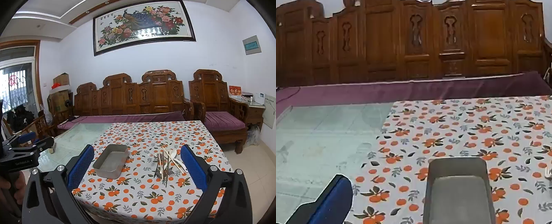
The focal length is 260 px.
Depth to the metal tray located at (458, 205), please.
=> 1.6 feet
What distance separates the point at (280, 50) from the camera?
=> 5.9 feet
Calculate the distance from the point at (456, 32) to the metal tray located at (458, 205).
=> 4.1 feet
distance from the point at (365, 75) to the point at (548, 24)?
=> 4.2 feet
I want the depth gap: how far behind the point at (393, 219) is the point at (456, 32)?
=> 3.4 feet
